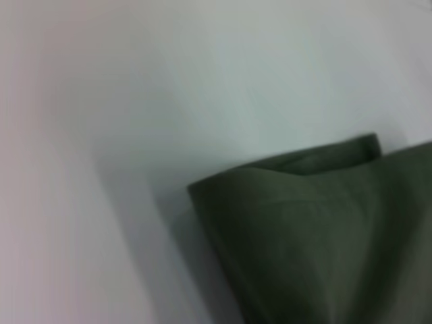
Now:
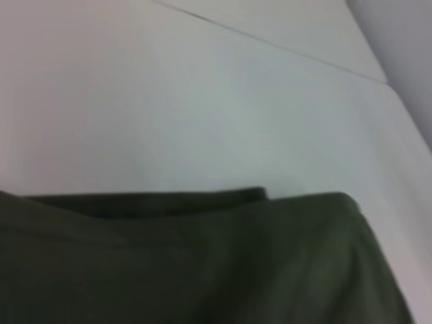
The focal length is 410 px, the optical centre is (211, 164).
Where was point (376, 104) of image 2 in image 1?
[423, 33]
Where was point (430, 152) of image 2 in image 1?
out of view
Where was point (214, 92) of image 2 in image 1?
[254, 9]
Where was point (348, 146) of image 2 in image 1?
[392, 75]
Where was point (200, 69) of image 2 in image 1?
out of view
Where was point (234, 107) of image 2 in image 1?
[275, 27]
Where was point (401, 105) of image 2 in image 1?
out of view
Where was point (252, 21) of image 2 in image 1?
out of view
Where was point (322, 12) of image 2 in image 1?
out of view
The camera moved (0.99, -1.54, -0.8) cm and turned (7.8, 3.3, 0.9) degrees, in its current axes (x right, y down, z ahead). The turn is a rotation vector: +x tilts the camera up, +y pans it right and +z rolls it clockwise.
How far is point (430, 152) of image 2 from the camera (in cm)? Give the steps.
Match in image 1: out of view, so can't triangulate
Estimated depth: about 66.3 cm
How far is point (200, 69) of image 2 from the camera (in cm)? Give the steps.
Match in image 1: out of view, so can't triangulate
Estimated depth: about 33.8 cm
